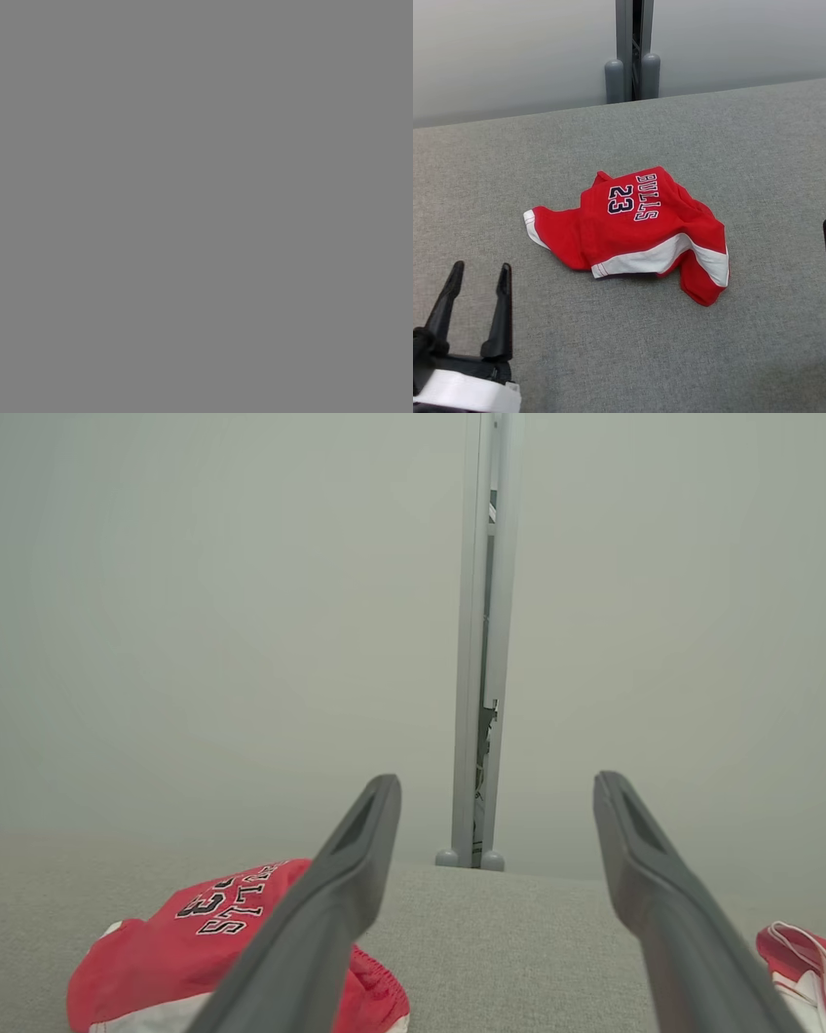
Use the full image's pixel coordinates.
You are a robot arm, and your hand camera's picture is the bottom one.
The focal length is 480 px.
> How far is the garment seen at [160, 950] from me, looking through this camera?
10.7 in
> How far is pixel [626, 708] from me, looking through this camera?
26.7 in
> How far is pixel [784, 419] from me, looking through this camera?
20.8 in
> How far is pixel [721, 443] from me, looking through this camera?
22.0 in
